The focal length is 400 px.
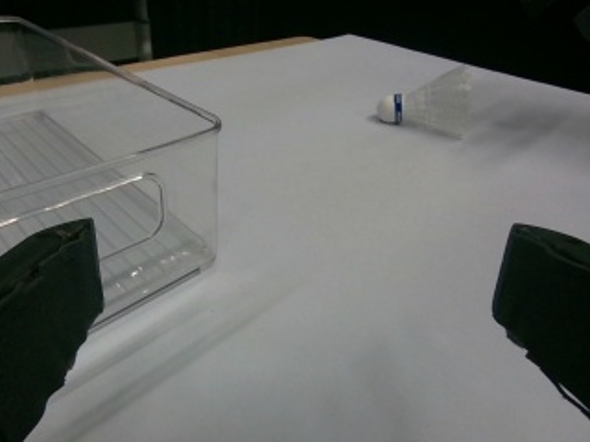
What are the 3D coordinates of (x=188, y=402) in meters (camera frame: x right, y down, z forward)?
(-0.041, 0.070, 0.150)

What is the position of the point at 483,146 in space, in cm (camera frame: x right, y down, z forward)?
(17.0, -6.8, 37.7)

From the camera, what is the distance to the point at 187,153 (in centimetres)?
15.6

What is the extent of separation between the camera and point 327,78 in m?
0.490

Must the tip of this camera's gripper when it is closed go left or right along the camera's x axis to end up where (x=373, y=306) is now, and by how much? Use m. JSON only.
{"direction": "right", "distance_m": 0.039}

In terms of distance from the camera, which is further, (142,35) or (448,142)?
(142,35)

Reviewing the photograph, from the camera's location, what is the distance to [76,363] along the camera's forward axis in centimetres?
15.4

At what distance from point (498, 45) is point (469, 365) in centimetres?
66.9

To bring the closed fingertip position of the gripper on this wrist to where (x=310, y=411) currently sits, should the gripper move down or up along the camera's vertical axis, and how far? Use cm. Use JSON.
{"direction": "down", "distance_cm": 6.6}

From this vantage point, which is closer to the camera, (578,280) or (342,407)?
(578,280)

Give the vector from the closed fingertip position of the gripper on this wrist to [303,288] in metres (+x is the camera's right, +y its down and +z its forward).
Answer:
(0.004, 0.027, 0.092)

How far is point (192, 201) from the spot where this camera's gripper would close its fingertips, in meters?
0.077

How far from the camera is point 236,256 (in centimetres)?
21.8

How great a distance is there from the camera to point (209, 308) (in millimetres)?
187

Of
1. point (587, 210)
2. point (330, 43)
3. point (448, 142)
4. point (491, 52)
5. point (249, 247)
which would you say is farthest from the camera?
point (491, 52)

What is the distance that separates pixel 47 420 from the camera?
0.446 ft

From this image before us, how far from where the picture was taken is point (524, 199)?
30.7 cm

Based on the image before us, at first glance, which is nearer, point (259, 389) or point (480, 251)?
point (259, 389)

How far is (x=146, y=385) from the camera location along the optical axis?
0.500ft

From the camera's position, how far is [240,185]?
10.87 inches

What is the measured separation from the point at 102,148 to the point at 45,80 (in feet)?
0.309

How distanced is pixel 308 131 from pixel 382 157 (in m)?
0.071

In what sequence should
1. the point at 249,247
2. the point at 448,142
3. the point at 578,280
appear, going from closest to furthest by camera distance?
1. the point at 578,280
2. the point at 249,247
3. the point at 448,142

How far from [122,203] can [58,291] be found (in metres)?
0.188

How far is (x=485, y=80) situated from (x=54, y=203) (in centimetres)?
57.6

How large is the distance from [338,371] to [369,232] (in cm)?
10.2

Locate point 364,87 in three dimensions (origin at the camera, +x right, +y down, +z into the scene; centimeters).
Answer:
(7.9, -15.6, 47.6)
